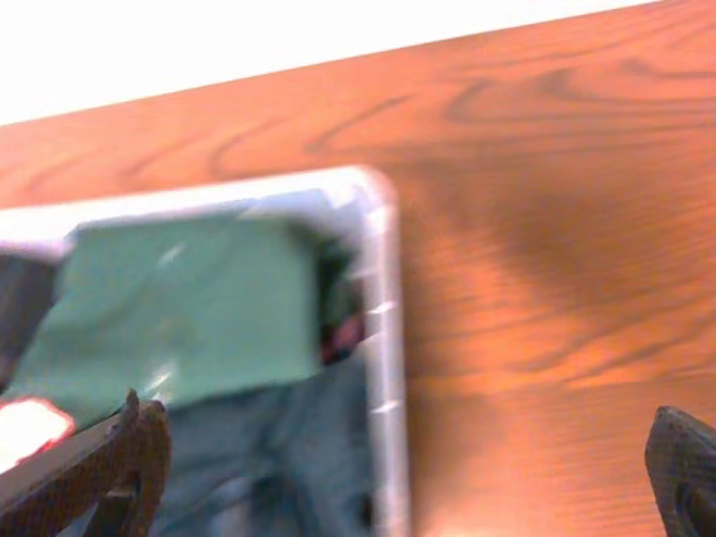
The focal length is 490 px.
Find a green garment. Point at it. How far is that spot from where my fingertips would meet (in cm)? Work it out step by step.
Where the fingertips would meet: at (406, 444), depth ≈ 9.5 cm
Green garment: at (184, 318), depth ≈ 26.9 cm
Forward = object depth − fingertip depth = 26.9 − 9.5 = 17.4 cm
Right of the fingertips ≈ -12.4 cm
Down from the fingertips ≈ -0.6 cm
Straight-line distance = √(forward² + right² + down²) = √(17.4² + (-12.4)² + (-0.6)²) = 21.4 cm
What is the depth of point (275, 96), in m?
0.496
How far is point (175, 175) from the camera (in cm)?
47.9
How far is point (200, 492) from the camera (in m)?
0.249
